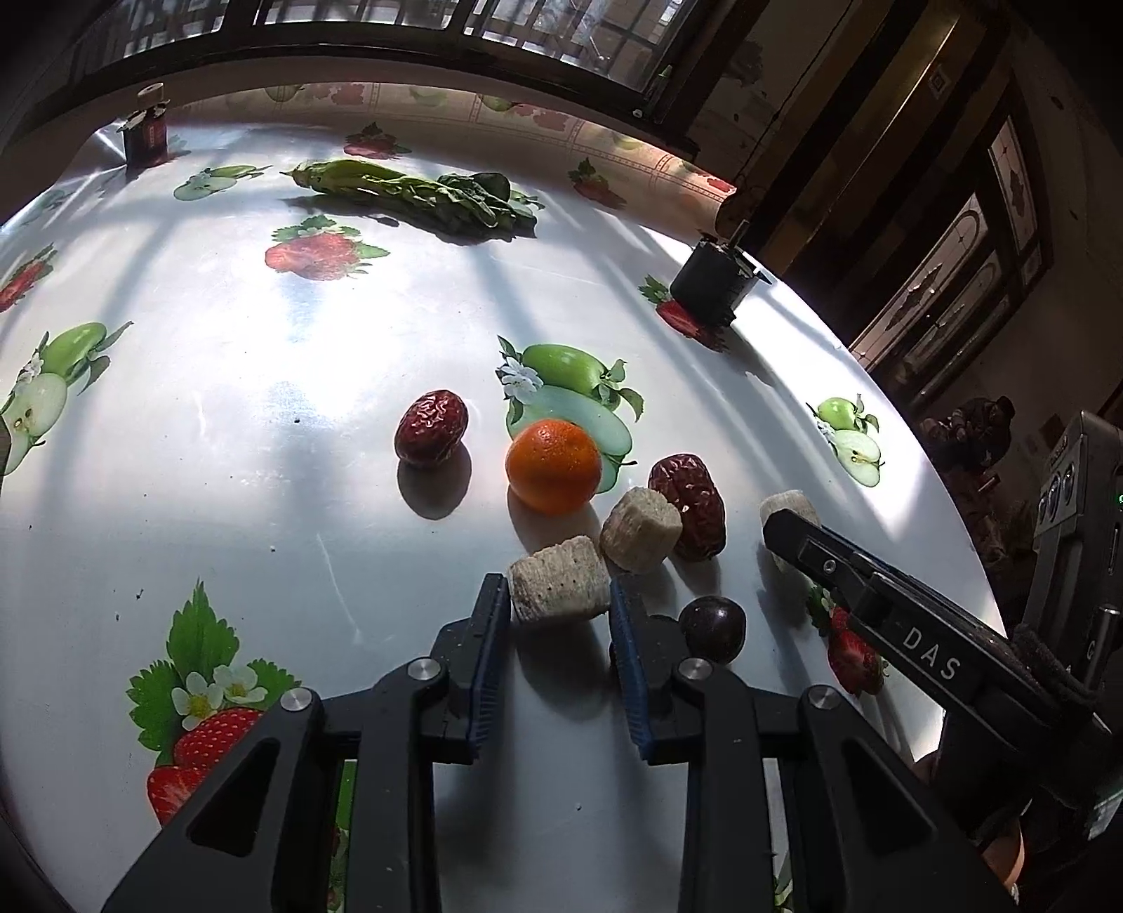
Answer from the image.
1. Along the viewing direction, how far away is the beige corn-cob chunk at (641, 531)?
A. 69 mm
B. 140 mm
B.
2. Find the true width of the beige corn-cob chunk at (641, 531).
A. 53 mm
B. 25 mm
B.
